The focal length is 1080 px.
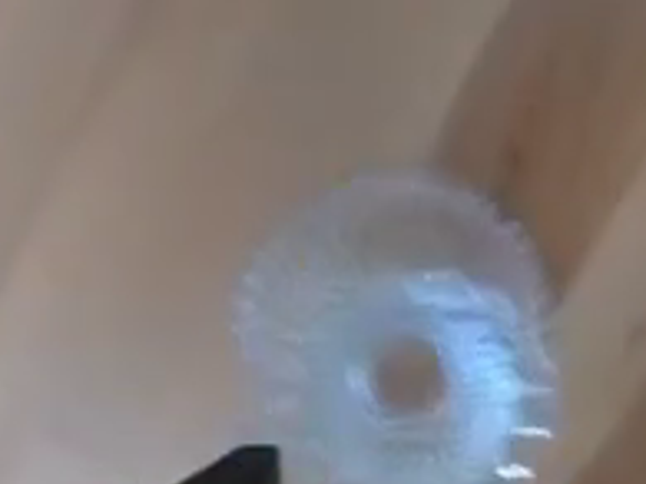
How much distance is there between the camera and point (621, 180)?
9.65 inches

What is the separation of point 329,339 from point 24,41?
9.4 cm

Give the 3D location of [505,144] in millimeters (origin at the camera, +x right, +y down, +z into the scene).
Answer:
(42, -22, 246)

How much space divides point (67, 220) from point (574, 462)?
129mm

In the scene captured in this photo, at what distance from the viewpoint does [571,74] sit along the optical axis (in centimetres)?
24.5

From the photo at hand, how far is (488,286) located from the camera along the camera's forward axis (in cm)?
24.5

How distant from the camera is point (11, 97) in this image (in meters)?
0.248

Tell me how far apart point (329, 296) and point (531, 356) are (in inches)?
1.92

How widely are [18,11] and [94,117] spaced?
1.09 inches

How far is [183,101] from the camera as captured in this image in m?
0.248

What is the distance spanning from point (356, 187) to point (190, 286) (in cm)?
4.4

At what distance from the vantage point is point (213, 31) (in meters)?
0.247

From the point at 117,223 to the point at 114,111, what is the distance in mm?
25

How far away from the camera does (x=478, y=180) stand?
0.807 feet

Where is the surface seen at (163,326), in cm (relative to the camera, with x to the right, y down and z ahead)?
(-3.5, 2.0, 24.8)

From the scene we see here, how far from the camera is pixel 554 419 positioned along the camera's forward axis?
24.6 cm

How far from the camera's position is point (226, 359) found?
24.8 cm

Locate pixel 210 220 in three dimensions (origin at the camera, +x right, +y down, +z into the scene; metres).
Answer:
(-0.025, -0.004, 0.248)
